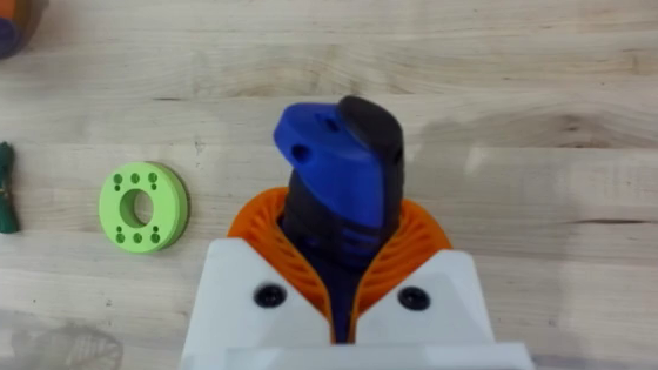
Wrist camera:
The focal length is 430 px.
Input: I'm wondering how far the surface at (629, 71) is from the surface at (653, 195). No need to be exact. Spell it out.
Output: one hundred millimetres
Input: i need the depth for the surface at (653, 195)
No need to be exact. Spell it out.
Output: three hundred thirty-six millimetres
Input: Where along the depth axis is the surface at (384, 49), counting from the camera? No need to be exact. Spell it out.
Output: three hundred seventy-eight millimetres
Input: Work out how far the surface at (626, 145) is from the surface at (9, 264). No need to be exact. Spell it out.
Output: six hundred eight millimetres
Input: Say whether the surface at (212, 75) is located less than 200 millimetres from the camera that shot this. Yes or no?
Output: no
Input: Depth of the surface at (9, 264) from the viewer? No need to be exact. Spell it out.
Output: four hundred sixty-six millimetres
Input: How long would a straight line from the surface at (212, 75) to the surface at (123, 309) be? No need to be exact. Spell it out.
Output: two hundred fifty-three millimetres
